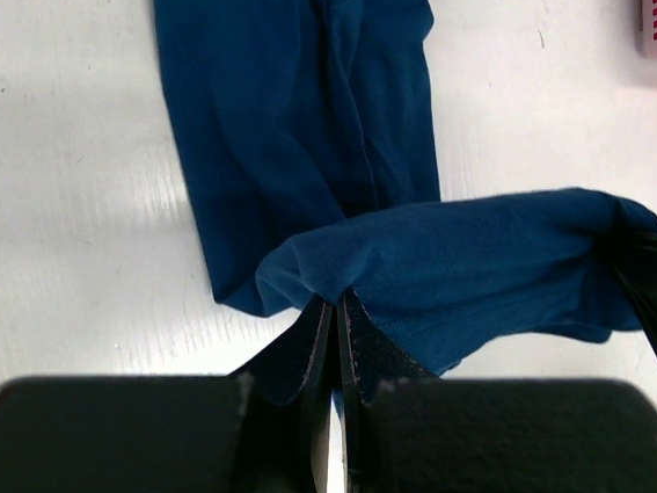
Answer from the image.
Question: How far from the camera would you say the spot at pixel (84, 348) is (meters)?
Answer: Approx. 0.236 m

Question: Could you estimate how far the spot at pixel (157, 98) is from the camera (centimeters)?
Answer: Approx. 24.0 cm

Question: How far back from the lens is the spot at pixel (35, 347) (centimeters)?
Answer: Approx. 22.6 cm

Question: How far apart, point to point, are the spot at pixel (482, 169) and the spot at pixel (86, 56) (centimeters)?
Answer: Approx. 26.8 cm

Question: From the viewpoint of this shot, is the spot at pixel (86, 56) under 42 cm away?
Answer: Yes

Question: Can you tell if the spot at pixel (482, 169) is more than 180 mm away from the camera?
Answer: Yes

